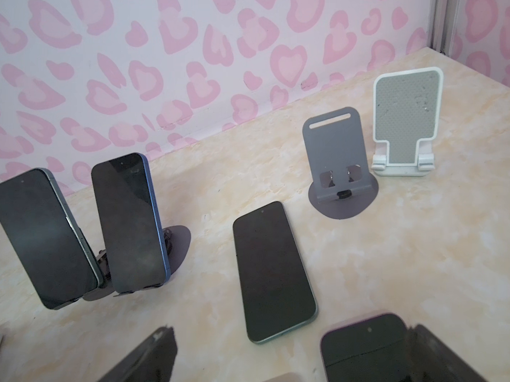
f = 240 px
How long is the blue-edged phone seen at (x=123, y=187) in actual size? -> about 5.7 inches
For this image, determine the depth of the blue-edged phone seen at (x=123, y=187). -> about 11.1 inches
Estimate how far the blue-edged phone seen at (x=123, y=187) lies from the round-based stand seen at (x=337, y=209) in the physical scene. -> about 9.9 inches
